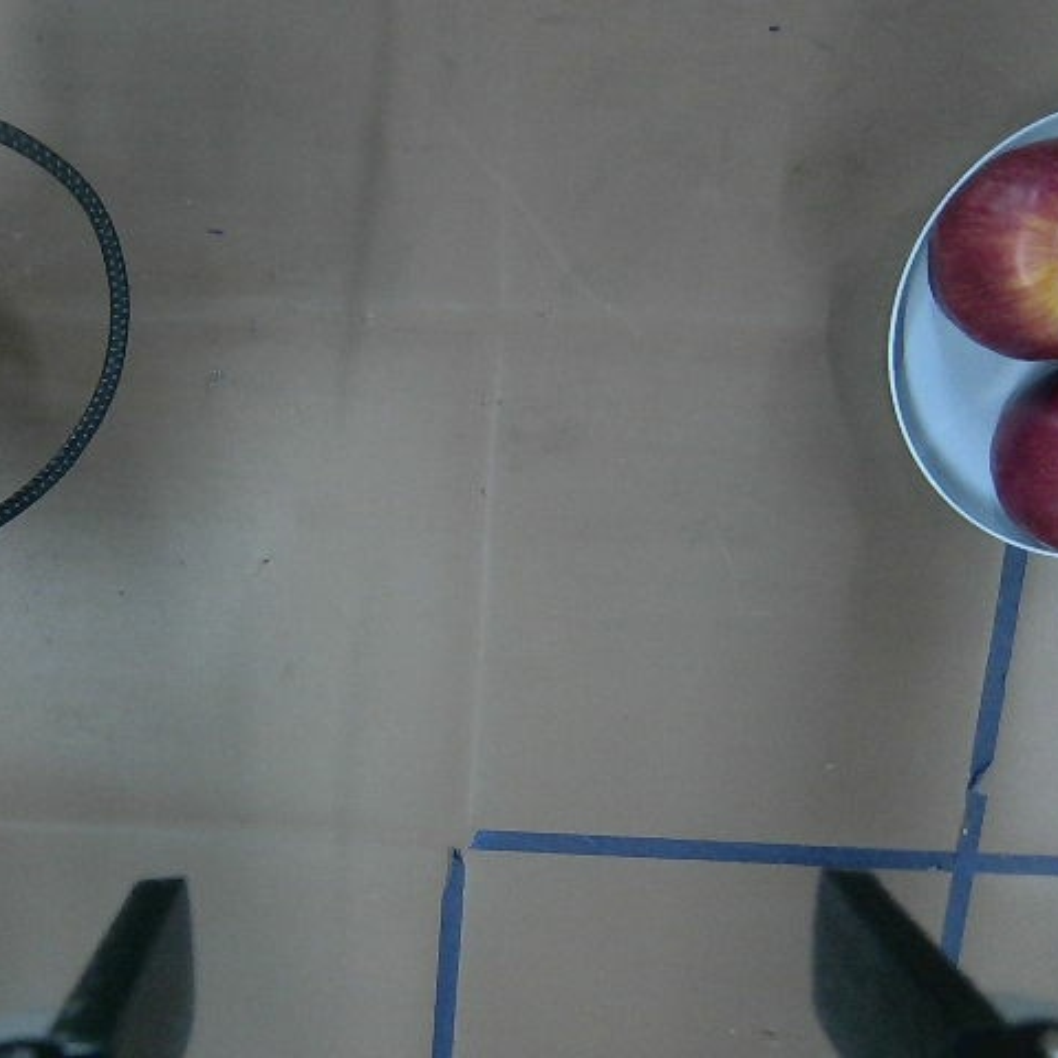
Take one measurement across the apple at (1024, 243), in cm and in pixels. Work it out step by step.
True size: about 7.5 cm
Opposite edges: (1024, 146), (1024, 358)
Size in the image = 358 - 146 = 212 px
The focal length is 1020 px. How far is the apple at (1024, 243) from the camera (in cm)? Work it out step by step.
Distance from the camera = focal length * true size / size in the image = 1020 * 7.5 / 212 = 36.1 cm
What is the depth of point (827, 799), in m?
0.468
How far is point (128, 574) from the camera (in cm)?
45.3
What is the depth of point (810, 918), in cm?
48.0
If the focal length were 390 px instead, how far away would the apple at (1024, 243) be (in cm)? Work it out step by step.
Distance from the camera = focal length * true size / size in the image = 390 * 7.5 / 212 = 13.8 cm
